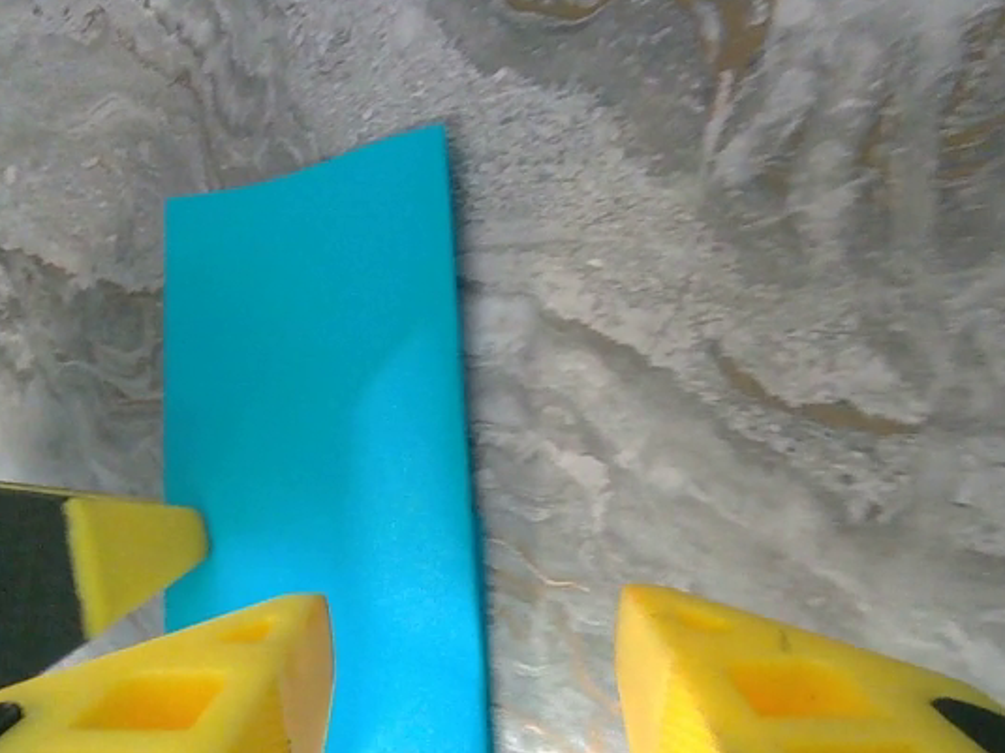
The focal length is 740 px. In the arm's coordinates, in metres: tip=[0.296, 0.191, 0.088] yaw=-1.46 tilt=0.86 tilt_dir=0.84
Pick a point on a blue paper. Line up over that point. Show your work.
Blue paper: at (316, 442)
Spot straight below the gripper: (688, 561)
Error right in the picture ≈ -0.099 m
Error up in the picture ≈ 0.028 m
Picture right, in the arm's axes = (cos(yaw), sin(yaw)) = (cos(-1.46), sin(-1.46)) = (0.111, -0.994)
Picture up, in the arm's axes = (-sin(yaw), cos(yaw)) = (0.994, 0.111)
Move = error right × picture right + error up × picture up = -0.099 × (0.111, -0.994) + 0.028 × (0.994, 0.111) = (0.017, 0.102) m
Goal = tip + move = (0.296, 0.191) + (0.017, 0.102) = (0.313, 0.293) m
Distance to move = √(0.017² + 0.102²) = 0.103 m
Lined up to begin with (within 0.02 m)? 0.103 ≥ 0.02, so no
